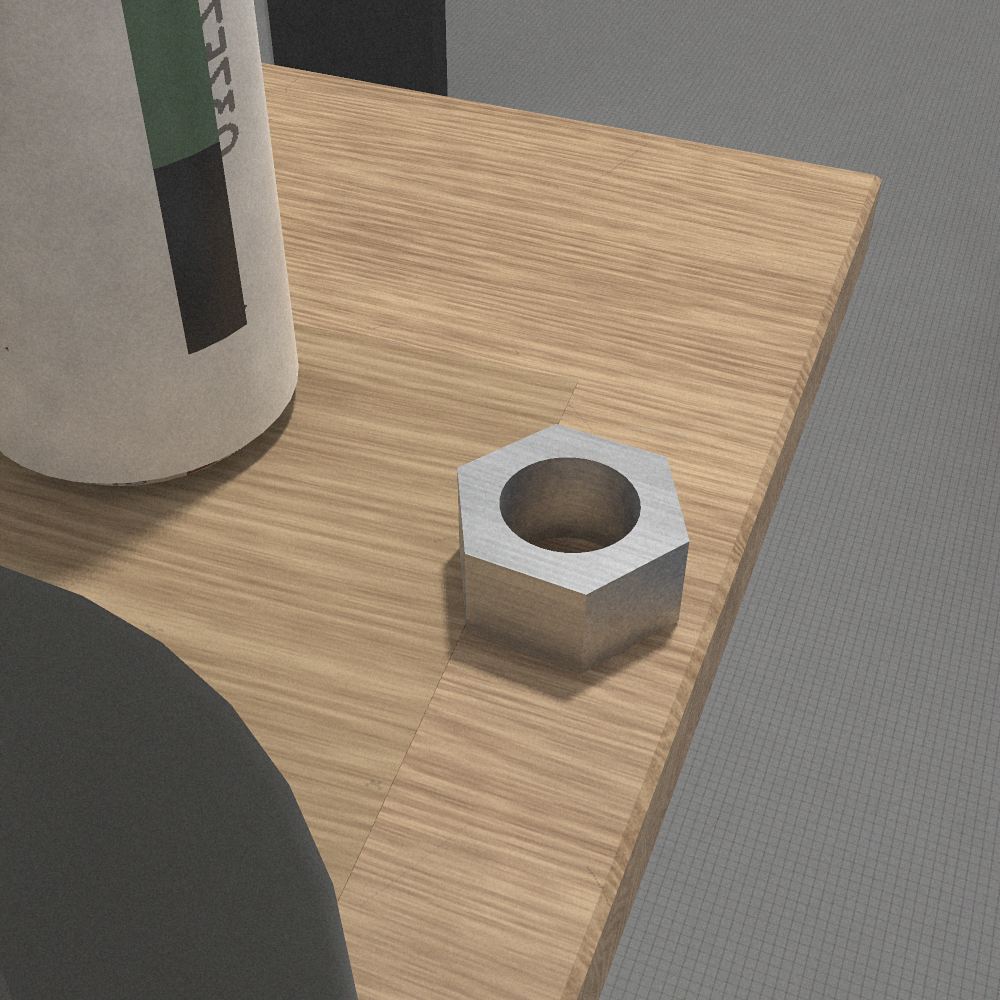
the surface at (278, 874) range from camera (cm) ... 18.3
the nut at (570, 589) depth (cm) ... 22.1
estimated depth of the surface at (343, 952) (cm) ... 17.3
the surface at (701, 357) observed depth (cm) ... 30.3
the surface at (10, 355) depth value (cm) ... 24.3
the surface at (10, 959) camera depth (cm) ... 18.9
distance from the nut at (570, 589) to the surface at (701, 357) (cm) ... 10.1
